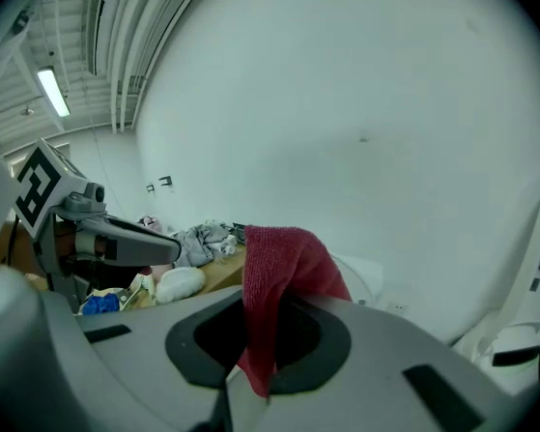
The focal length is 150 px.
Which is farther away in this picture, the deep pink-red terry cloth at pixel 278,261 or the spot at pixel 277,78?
spot at pixel 277,78

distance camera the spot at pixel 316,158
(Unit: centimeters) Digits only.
47.0

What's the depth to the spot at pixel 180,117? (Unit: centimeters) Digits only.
92.3

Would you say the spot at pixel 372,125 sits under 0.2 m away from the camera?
No

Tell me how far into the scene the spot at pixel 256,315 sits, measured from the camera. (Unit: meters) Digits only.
0.082

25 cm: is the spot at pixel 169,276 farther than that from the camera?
Yes

